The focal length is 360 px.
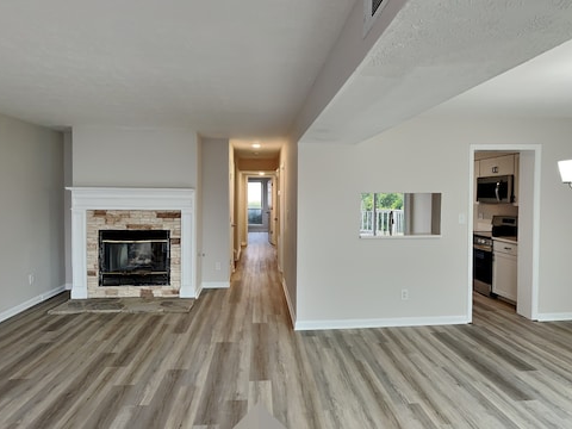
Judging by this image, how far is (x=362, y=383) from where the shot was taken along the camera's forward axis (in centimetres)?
280

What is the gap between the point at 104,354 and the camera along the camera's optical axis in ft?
10.7

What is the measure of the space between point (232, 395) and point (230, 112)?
2701 mm

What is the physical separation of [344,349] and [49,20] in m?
3.33

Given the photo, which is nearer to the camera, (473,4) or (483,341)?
(473,4)

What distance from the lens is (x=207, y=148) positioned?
18.9 ft

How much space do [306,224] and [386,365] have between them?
5.38 ft

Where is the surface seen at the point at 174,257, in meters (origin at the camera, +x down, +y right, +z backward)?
(0.62, -1.58, -5.04)

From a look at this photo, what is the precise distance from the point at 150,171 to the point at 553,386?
4958 millimetres

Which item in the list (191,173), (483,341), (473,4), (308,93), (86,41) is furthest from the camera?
(191,173)

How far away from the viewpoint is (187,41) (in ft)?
6.80

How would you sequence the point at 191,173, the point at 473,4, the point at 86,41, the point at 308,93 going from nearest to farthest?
the point at 473,4
the point at 86,41
the point at 308,93
the point at 191,173

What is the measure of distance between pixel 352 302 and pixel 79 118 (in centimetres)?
388

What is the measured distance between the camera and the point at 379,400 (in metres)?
2.54

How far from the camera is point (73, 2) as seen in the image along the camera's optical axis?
1.67 metres

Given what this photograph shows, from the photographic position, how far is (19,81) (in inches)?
112

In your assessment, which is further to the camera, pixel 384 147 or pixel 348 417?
pixel 384 147

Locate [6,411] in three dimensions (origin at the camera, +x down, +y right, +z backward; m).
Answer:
(1.32, -1.87, -2.39)

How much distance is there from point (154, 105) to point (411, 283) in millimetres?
3392

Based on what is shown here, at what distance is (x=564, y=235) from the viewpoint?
4.22 metres

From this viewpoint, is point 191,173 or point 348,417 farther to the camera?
point 191,173

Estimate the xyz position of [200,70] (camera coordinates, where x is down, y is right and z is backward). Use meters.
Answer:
(-1.03, -0.61, -2.55)

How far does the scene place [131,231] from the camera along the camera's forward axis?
5.00 m
